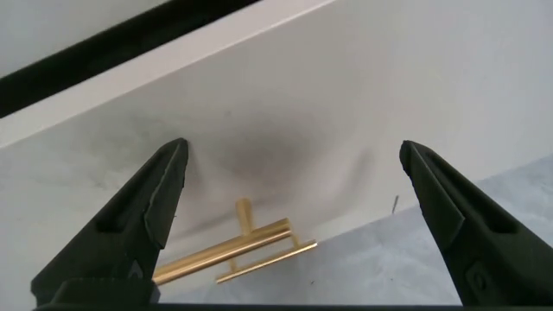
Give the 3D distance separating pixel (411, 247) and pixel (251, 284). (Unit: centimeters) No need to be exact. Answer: 36 centimeters.
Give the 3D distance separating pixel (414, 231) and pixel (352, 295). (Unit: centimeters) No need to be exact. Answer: 18 centimeters.
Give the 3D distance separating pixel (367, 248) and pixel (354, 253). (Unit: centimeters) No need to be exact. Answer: 3 centimeters.
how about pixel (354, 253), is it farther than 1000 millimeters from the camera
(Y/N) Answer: N.
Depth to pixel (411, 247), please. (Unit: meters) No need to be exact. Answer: 0.57 meters.
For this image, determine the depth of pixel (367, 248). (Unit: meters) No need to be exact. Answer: 0.60 meters.
